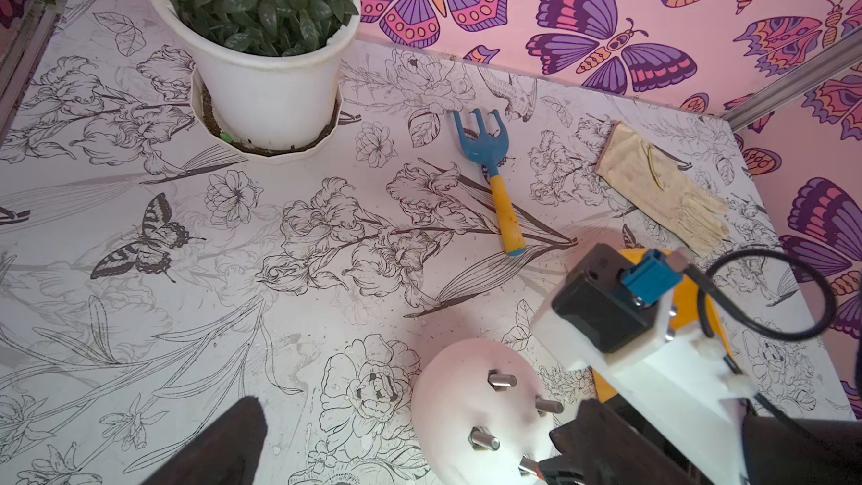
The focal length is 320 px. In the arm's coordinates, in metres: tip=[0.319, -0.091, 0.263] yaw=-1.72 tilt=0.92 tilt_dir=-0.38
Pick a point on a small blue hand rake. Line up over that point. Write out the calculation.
Small blue hand rake: at (493, 176)
Going straight down, the gripper lands at: (348, 395)
Offset right in the image: about 0.169 m
Offset up in the image: about 0.252 m
Image right, in the arm's axes = (cos(yaw), sin(yaw)) = (cos(-1.72), sin(-1.72)) = (-0.149, -0.989)
Image up, in the arm's axes = (-sin(yaw), cos(yaw)) = (0.989, -0.149)
Move = offset right * image right + offset up * image up = 0.169 * (-0.149, -0.989) + 0.252 * (0.989, -0.149) = (0.224, -0.205) m
New position = tip + move = (0.319, -0.091) + (0.224, -0.205) = (0.543, -0.296) m
Distance to move = sqrt(0.224^2 + (-0.205)^2) = 0.304 m
Lined up before the move (within 0.02 m)? 0.304 >= 0.02, so no
